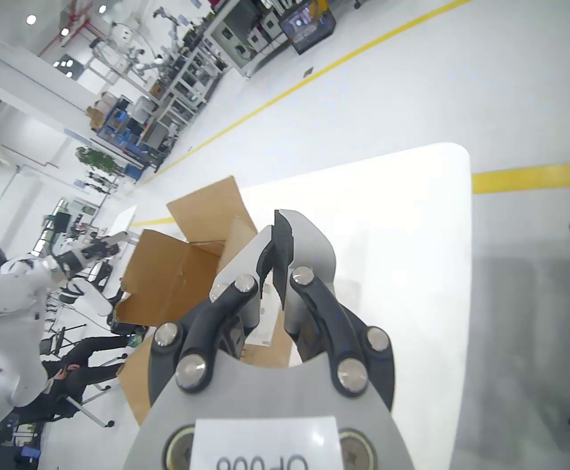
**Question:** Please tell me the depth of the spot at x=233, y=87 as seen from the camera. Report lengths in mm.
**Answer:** Around 3815 millimeters.

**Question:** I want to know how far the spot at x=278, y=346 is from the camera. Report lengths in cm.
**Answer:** About 40.8 centimeters.

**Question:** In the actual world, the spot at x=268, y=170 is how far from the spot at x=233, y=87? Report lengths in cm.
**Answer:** That's roughly 287.4 centimeters.

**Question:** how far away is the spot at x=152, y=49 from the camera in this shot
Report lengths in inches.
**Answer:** The camera is 182.4 inches from the spot at x=152, y=49.

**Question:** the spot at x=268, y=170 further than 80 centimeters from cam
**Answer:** Yes.

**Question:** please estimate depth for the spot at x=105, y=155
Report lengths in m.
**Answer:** 5.455 meters, roughly.

